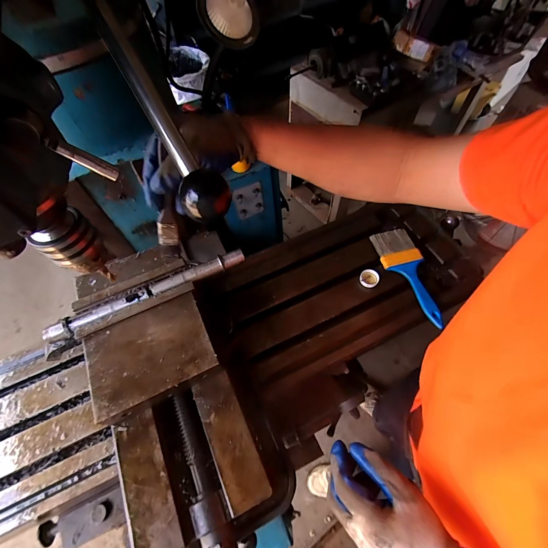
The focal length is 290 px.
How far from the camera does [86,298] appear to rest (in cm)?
39.5

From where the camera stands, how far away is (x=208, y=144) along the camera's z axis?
0.317 m

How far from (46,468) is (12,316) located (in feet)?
4.819

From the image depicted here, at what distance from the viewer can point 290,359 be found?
460 mm

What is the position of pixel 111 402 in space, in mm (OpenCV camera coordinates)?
(-189, 149, 333)

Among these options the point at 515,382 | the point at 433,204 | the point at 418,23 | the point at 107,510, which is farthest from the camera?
the point at 418,23

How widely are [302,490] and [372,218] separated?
112.1cm

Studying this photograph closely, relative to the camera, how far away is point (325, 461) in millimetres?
1157

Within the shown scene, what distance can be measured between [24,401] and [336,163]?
57.4 cm

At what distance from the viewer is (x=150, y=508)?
0.315 metres

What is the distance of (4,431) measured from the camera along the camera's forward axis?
432 mm

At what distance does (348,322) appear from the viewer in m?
0.486

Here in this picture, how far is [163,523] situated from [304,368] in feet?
0.820

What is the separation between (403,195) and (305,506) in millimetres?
1240

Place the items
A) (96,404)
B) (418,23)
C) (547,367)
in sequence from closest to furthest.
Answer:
(547,367) < (96,404) < (418,23)

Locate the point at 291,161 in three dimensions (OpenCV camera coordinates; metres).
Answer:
(0.022, -0.142, 0.362)

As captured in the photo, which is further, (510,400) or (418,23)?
(418,23)

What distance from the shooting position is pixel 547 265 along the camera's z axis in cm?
20.7

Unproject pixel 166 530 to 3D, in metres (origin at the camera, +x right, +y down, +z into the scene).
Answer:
(-0.114, 0.273, 0.304)

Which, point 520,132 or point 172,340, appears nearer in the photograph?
point 520,132

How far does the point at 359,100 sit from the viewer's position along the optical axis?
1.118 metres

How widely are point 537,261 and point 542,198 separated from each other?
2.47 inches

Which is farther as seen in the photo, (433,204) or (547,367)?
(433,204)
